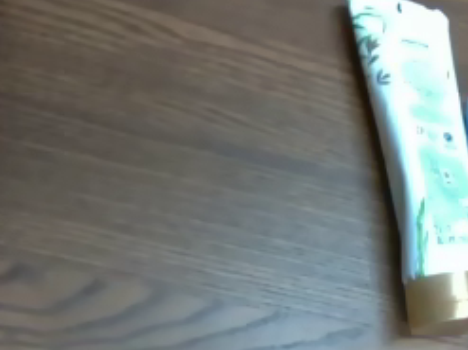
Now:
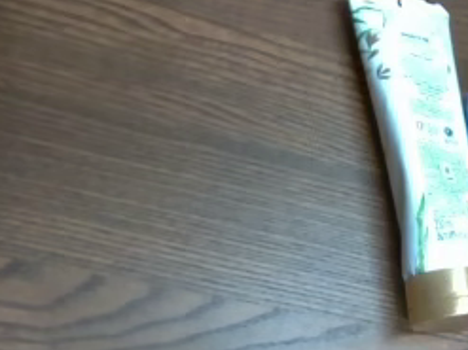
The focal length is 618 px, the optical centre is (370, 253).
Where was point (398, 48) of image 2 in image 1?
[398, 53]
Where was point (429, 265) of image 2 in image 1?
[428, 269]
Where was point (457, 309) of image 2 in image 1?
[457, 313]
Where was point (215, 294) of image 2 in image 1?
[215, 298]
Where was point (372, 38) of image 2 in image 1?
[372, 44]
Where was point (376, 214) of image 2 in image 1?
[376, 219]
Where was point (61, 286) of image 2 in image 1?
[63, 290]
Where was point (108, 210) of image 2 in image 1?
[110, 215]
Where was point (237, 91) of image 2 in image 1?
[238, 97]
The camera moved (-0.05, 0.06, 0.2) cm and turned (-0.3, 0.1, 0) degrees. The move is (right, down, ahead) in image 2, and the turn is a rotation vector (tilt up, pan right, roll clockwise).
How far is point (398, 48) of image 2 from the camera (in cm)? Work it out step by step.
Same point in image 1: (398, 53)
Lens distortion: small
With the camera's turn undone = (398, 53) rotated by (0.3, -0.1, 0) degrees = (397, 49)
Disparity in x = 397 − 398 = -1 px, too small to triangulate
Depth by eye ≈ 35.7 cm
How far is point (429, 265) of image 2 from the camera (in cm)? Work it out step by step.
Same point in image 1: (428, 269)
Lens distortion: small
With the camera's turn undone = (428, 269) rotated by (0.3, -0.1, 0) degrees = (427, 266)
Disparity in x = 427 − 429 = -2 px, too small to triangulate
Depth by eye ≈ 32.1 cm
